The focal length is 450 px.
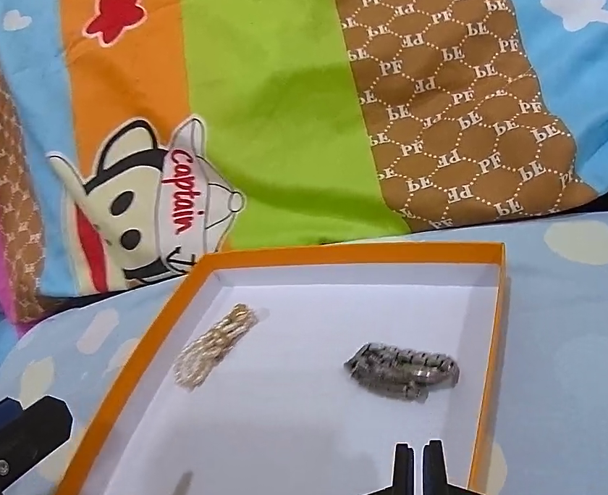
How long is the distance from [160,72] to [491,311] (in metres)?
0.36

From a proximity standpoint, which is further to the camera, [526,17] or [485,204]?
[526,17]

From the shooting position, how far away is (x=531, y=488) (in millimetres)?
140

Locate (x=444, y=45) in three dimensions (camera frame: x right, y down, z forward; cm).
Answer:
(10.2, -17.1, 33.1)

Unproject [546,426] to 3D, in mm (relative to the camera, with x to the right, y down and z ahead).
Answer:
(102, 74, 160)

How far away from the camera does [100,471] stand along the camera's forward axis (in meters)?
0.22

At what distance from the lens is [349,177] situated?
1.146 feet

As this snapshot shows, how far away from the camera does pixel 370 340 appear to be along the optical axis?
239 mm

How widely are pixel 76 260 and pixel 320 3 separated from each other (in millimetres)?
349

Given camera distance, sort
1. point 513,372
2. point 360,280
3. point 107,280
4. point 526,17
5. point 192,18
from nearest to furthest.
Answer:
point 513,372 < point 360,280 < point 526,17 < point 192,18 < point 107,280

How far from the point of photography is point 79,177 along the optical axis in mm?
408

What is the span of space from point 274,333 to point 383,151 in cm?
16.9

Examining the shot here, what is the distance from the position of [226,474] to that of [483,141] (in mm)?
273

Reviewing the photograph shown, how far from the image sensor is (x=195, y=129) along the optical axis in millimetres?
394

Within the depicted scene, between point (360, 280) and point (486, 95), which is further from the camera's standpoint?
point (486, 95)

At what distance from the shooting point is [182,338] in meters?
0.29

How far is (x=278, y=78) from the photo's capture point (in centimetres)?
36.5

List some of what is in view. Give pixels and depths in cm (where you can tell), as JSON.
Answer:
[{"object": "white floor", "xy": [305, 465], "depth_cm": 19.1}, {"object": "silver chain bracelet", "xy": [403, 369]}, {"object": "bright striped monkey-print blanket", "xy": [342, 43], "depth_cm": 35.3}]
